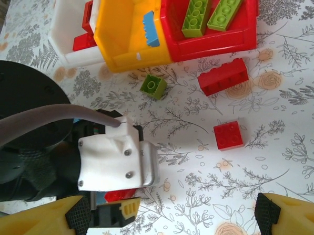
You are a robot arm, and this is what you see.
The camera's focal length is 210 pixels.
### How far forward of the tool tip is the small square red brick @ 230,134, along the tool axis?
About 0.161 m along the axis.

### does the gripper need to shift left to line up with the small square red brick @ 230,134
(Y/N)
N.

